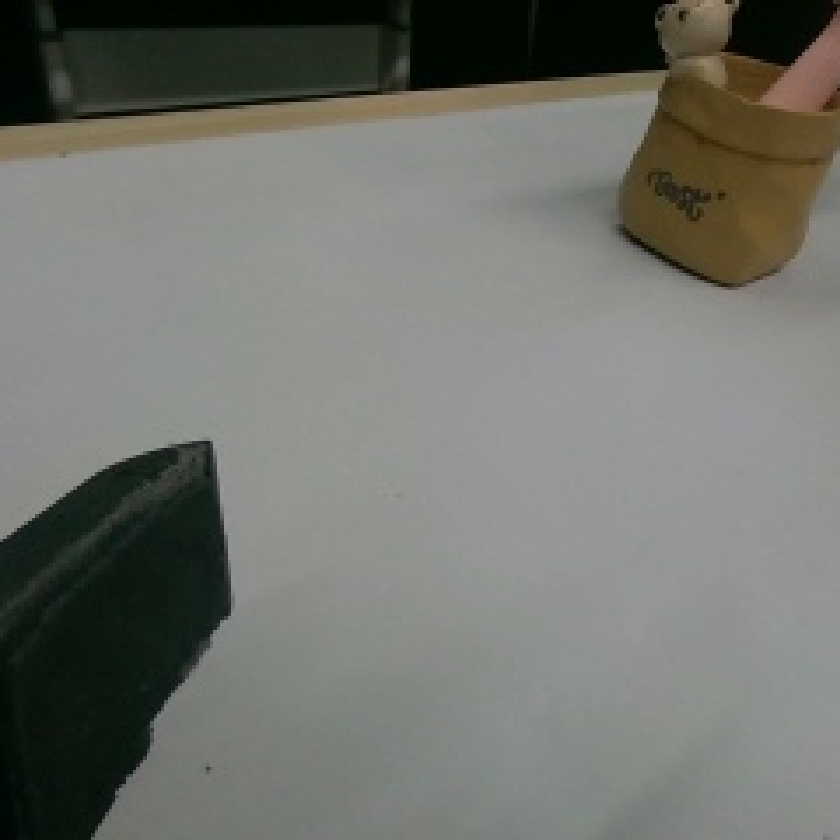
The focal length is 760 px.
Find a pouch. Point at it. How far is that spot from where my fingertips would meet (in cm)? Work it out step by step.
Where the fingertips would meet: pixel (593, 470), depth ≈ 11.4 cm
Pouch: pixel (733, 159), depth ≈ 30.1 cm
Ahead = object depth - fingertip depth = 30.1 - 11.4 = 18.7 cm
Right of the fingertips ≈ 7.2 cm
Down from the fingertips ≈ -11.1 cm
Total distance = √(ahead² + right² + down²) = √(18.7² + 7.2² + (-11.1)²) = 22.9 cm
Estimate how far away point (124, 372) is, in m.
0.225
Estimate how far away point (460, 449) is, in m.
0.224
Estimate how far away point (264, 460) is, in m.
0.208
